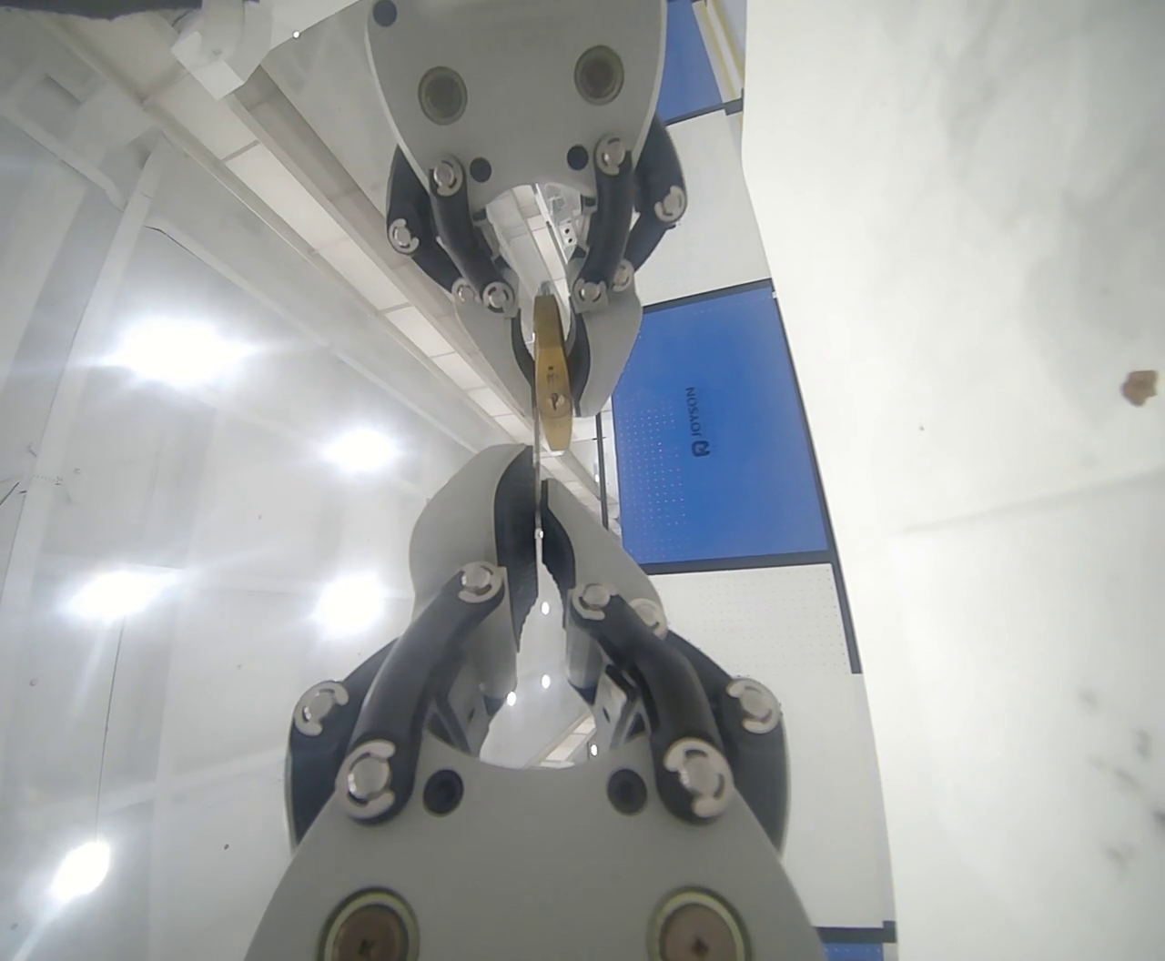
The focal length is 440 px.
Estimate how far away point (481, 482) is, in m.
0.112
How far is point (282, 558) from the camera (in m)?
4.229
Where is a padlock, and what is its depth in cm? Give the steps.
Position in the image: (550, 384)
Endpoints: (540, 294), (560, 452)
Size in pixels = √((560 − 540)² + (452 − 294)²) = 159 px
Physical size ≈ 5.4 cm
Distance from the camera = focal length × physical size ÷ size in pixels = 440 × 5.4 ÷ 159 = 14.9 cm
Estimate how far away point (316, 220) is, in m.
4.302
